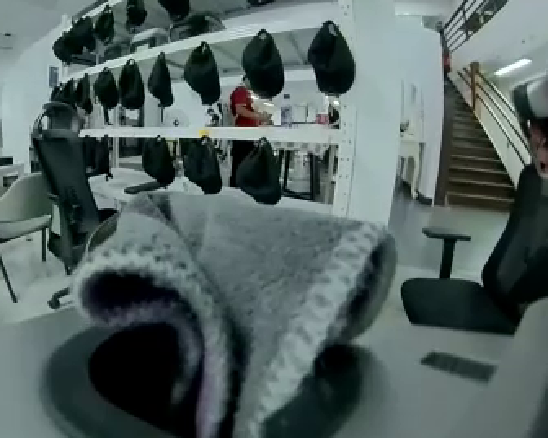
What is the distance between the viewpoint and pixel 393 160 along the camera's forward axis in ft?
4.14

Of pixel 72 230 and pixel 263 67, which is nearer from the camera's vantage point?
pixel 263 67

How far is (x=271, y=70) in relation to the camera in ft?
2.56

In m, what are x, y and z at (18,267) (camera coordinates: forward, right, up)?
(1.234, -1.844, -0.500)

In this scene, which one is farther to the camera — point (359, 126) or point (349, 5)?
point (359, 126)

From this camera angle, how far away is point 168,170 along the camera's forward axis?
42.26 inches

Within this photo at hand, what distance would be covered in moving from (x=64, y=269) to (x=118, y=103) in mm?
1330

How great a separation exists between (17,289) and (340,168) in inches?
78.04

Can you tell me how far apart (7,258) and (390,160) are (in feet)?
9.14

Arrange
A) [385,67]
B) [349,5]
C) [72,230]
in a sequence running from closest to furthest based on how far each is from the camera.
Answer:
[349,5] < [72,230] < [385,67]

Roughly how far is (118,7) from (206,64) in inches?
34.54

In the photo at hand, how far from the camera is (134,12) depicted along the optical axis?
0.83 metres

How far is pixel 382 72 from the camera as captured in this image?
1.14 meters

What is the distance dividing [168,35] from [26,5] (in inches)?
105.24

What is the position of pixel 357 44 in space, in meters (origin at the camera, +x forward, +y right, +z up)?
(1.110, 0.493, 0.858)

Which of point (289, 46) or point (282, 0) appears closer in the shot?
point (289, 46)

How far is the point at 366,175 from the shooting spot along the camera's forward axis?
4.308ft

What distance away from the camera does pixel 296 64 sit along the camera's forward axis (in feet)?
4.33

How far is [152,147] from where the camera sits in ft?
3.28

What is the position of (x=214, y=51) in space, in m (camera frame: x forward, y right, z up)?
(0.974, -0.241, 0.796)

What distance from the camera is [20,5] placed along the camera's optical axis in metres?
1.17

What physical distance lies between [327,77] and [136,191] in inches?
38.42

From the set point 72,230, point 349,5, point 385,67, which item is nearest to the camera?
point 349,5
